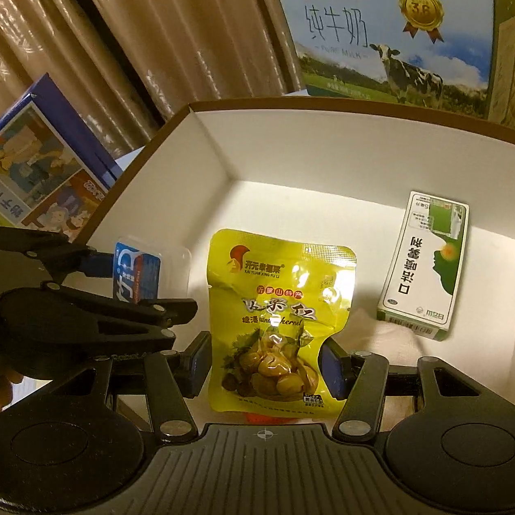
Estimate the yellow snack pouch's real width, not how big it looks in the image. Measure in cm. around 6.2cm
